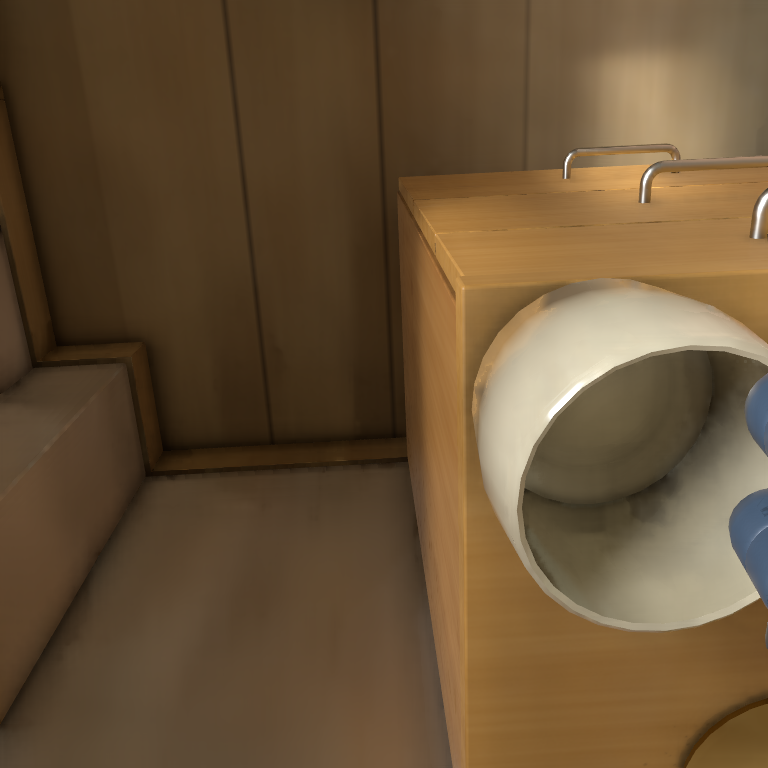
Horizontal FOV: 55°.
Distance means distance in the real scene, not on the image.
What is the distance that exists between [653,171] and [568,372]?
0.401m

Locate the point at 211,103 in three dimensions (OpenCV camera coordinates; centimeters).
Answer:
(-22.6, -36.8, 95.9)

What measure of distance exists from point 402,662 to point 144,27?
2.682 ft

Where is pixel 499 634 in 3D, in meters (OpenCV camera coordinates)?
(0.061, 0.132, 0.387)

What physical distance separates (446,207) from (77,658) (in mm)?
550

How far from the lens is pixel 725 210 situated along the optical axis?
523 mm

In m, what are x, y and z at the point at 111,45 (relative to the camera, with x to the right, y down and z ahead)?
(-0.347, -0.431, 0.932)

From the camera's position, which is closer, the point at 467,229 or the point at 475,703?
the point at 475,703

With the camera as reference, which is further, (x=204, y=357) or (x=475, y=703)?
(x=204, y=357)

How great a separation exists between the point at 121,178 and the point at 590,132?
637mm

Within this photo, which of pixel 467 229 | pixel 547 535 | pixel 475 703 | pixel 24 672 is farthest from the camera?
pixel 24 672

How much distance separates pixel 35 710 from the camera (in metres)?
0.648

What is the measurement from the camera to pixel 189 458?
1098 mm

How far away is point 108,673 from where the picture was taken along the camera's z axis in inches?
27.06

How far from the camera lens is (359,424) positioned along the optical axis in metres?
1.125

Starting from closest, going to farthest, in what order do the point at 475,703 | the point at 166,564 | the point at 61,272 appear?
the point at 475,703, the point at 166,564, the point at 61,272

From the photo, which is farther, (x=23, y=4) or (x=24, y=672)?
(x=23, y=4)

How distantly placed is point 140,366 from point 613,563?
33.97 inches

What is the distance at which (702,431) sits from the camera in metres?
0.333

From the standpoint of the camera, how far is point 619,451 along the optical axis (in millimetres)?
347

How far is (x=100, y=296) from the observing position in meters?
1.043

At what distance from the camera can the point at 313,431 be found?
1.127 metres

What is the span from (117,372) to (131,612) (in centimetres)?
33.8
